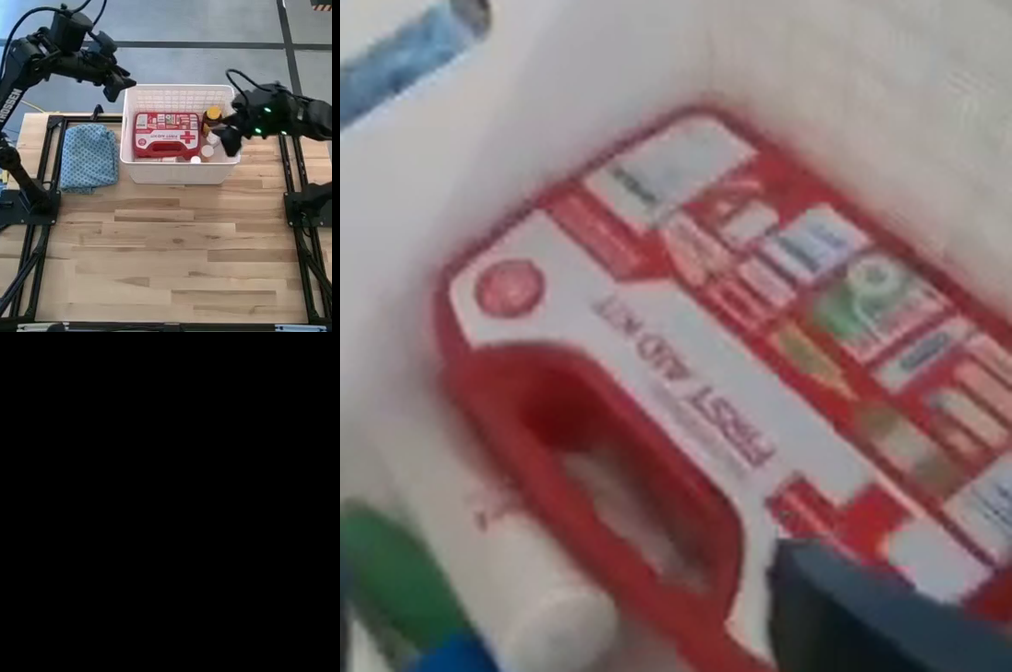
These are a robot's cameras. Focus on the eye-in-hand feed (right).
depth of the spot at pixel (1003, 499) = 379 mm
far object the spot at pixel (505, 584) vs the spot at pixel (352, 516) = The spot at pixel (352, 516)
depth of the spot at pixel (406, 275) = 455 mm
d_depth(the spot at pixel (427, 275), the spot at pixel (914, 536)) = 89 mm
